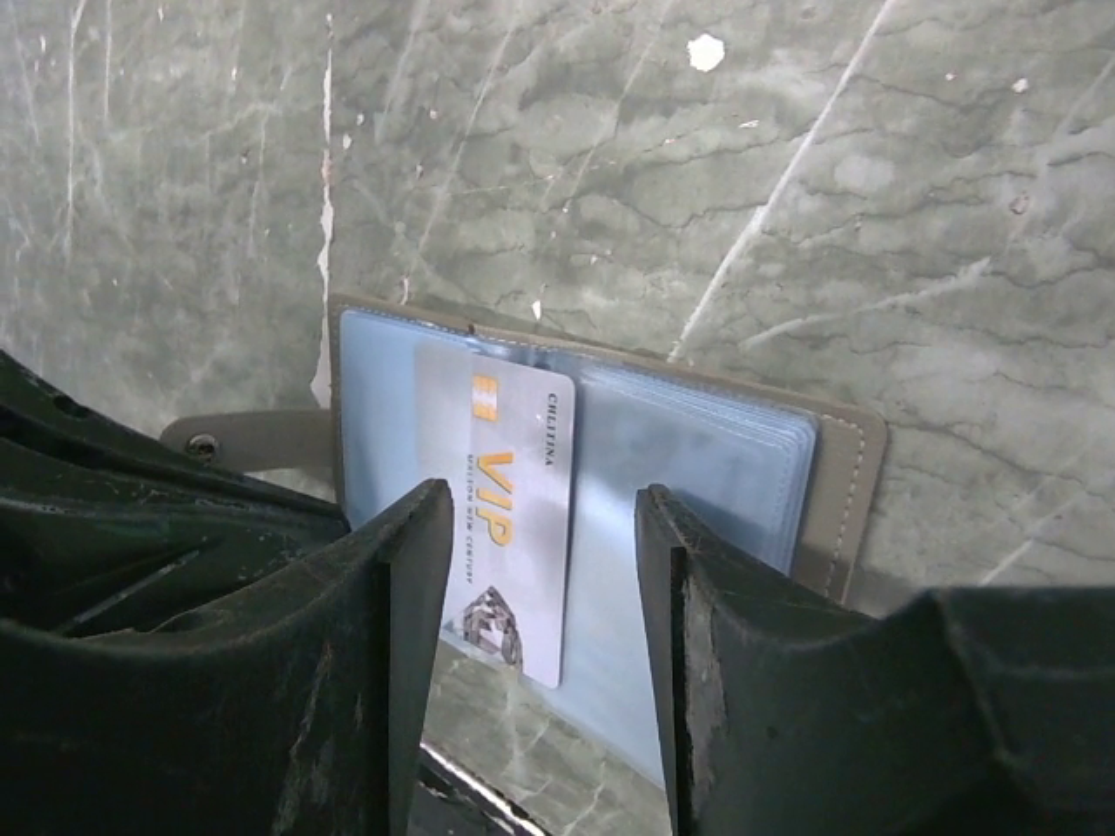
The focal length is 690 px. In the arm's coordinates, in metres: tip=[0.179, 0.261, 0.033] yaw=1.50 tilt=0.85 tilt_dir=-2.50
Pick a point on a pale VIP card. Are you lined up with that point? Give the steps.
Pale VIP card: pixel (493, 417)
Going straight down, the gripper lands at: (592, 472)
Offset right in the picture ≈ -0.032 m
Offset up in the picture ≈ 0.008 m
Picture right, in the arm's axes = (cos(yaw), sin(yaw)) = (cos(1.50), sin(1.50)) = (0.071, 0.997)
Picture up, in the arm's axes = (-sin(yaw), cos(yaw)) = (-0.997, 0.071)
Move = offset right · picture right + offset up · picture up = -0.032 · (0.071, 0.997) + 0.008 · (-0.997, 0.071) = (-0.010, -0.031) m
New position = tip + move = (0.179, 0.261) + (-0.010, -0.031) = (0.169, 0.230) m
Length of the move = √((-0.010)² + (-0.031)²) = 0.033 m
Lined up (within 0.02 m)? 0.033 ≥ 0.02, so no
